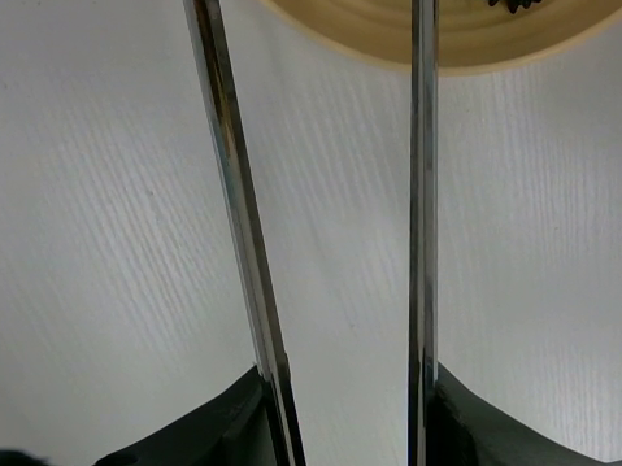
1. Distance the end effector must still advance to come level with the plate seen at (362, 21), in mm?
112
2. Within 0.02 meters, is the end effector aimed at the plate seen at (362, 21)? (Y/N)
N
